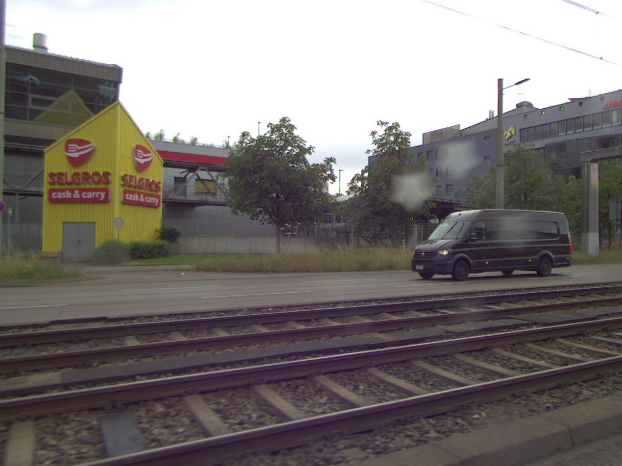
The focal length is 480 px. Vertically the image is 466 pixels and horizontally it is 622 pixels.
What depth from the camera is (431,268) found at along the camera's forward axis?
58.4 feet

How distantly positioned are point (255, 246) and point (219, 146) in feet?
63.7

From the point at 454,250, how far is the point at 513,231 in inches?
113

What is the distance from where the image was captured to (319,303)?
9407 mm

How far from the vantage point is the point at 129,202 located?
29.9 metres

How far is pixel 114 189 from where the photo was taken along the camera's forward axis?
28.5m

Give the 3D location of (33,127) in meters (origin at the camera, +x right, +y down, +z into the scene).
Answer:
(-22.14, -8.12, 38.83)

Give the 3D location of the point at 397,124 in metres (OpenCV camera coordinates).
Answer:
(5.19, -6.27, 28.77)

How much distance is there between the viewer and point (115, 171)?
28.5m

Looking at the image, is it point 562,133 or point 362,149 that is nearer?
point 362,149

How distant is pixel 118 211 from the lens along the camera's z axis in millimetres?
28780

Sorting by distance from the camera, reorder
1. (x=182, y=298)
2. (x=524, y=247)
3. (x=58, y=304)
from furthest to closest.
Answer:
(x=524, y=247)
(x=182, y=298)
(x=58, y=304)

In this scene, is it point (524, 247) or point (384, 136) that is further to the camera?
point (384, 136)

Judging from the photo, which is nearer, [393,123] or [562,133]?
[393,123]

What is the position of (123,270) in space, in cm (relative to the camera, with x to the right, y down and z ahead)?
(-810, 156, 2107)

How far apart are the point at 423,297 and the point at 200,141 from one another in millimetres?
43419

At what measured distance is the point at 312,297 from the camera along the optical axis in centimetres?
1070

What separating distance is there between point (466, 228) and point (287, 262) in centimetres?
848

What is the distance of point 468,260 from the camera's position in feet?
56.4

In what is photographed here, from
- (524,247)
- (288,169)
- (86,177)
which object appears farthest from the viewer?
(86,177)

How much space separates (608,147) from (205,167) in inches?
1244

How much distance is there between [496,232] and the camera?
58.4ft

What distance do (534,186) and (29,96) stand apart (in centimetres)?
3897
